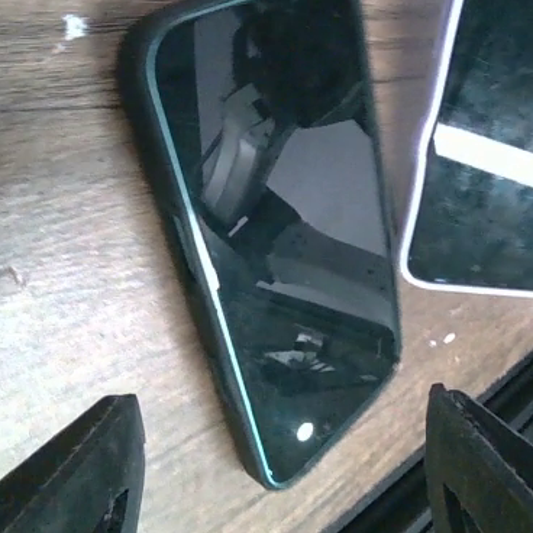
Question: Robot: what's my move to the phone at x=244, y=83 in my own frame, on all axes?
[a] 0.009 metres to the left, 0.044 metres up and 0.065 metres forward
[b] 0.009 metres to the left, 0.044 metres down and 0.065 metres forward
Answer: a

